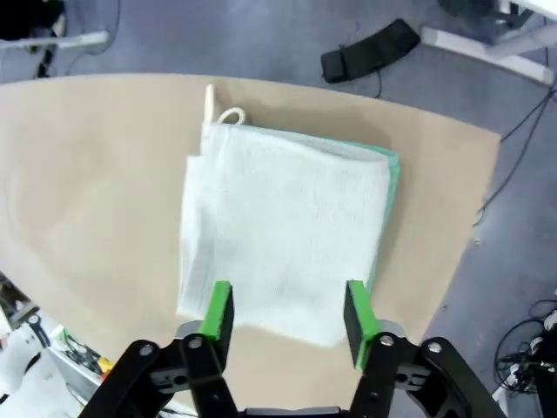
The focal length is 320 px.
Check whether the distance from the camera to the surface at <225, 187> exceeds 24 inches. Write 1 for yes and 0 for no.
0

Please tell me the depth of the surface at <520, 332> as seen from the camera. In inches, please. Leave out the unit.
44.5

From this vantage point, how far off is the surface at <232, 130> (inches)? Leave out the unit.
10.1

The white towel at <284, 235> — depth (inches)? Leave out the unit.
10.0

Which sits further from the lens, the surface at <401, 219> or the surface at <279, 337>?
surface at <279, 337>

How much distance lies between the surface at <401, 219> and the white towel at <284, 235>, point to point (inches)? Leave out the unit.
4.3

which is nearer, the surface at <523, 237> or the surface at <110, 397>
surface at <110, 397>

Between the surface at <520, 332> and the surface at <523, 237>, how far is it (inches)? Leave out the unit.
20.7

